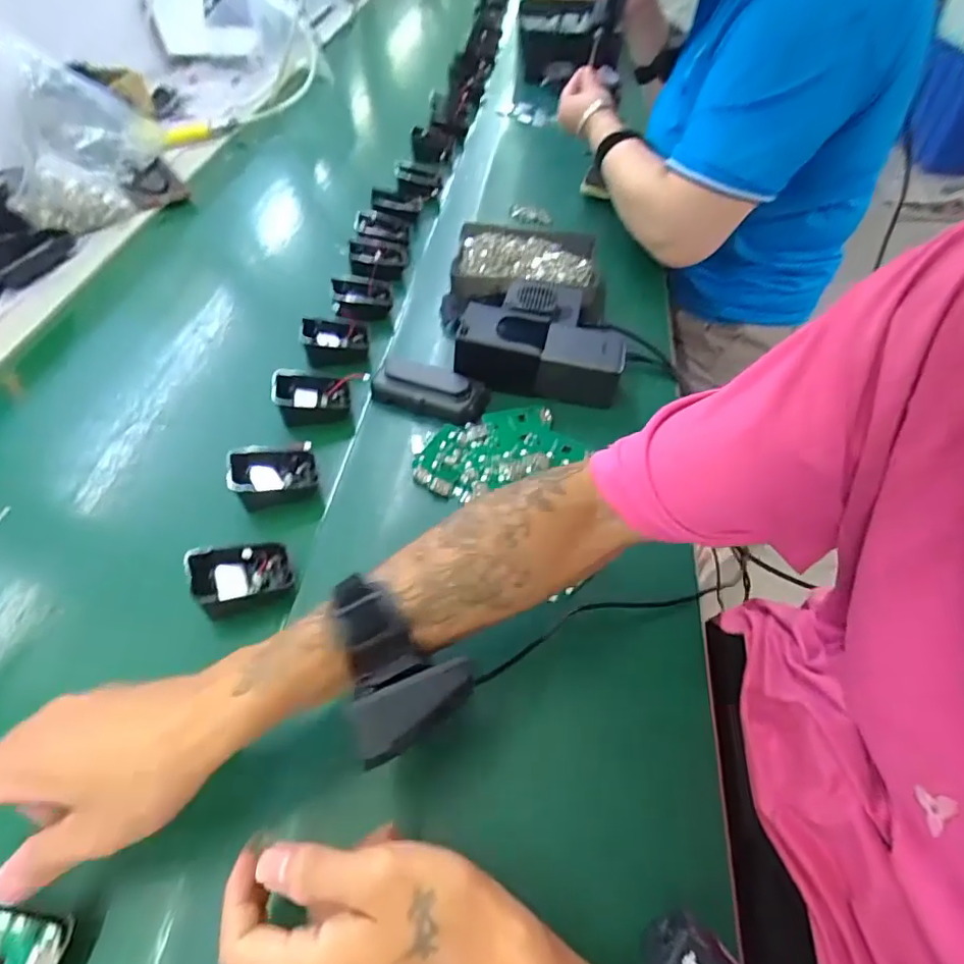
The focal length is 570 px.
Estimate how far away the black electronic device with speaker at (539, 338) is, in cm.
57.0
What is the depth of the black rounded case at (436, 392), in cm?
54.2
